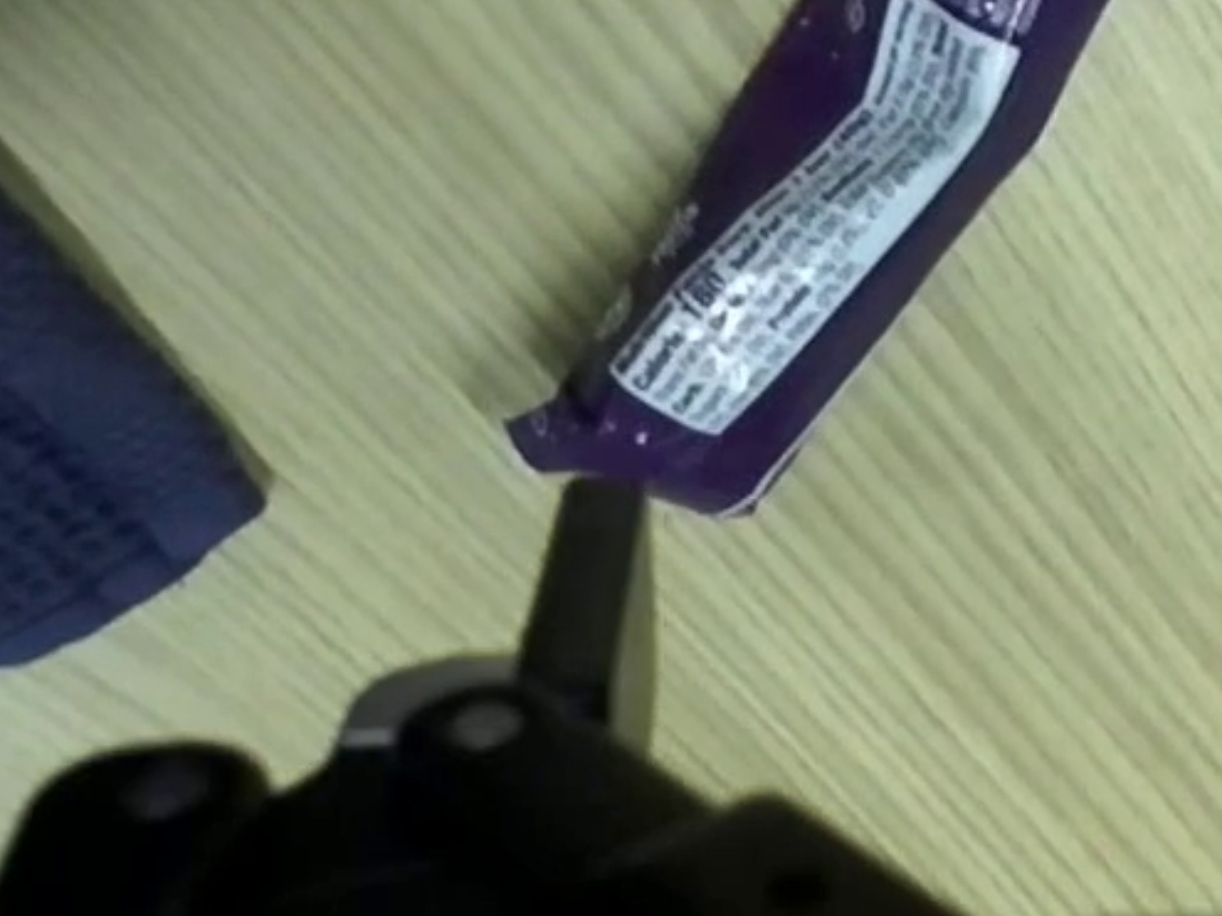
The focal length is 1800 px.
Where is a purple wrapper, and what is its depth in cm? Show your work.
Location: (897, 99)
Edges: (794, 10), (1034, 144)
Size in pixels = sqrt((1034 - 794)^2 + (144 - 10)^2) = 275 px
Physical size: about 3.9 cm
Depth = focal length * physical size / size in pixels = 1800 * 3.9 / 275 = 25.5 cm
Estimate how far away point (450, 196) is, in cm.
26.2
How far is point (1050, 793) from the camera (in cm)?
34.1
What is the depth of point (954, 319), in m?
0.292
